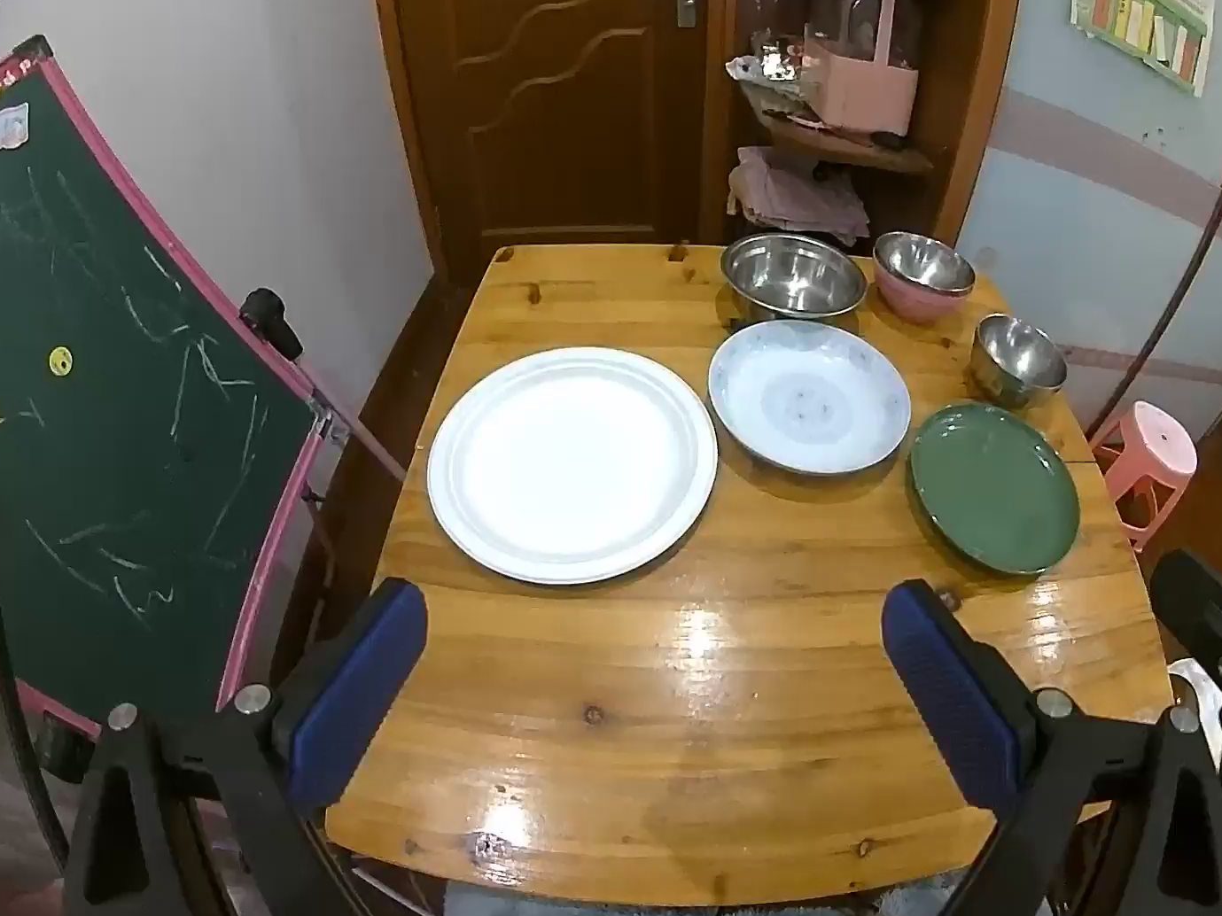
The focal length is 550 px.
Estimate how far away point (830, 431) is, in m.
0.447
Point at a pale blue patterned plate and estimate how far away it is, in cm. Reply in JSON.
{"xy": [808, 394], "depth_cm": 47.5}
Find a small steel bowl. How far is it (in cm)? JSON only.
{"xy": [1018, 359], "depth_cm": 47.2}
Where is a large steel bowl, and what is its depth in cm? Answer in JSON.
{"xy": [792, 275], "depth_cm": 56.9}
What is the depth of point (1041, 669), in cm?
30.4
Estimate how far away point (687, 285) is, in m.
0.595
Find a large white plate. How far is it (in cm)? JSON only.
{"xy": [571, 463], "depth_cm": 43.5}
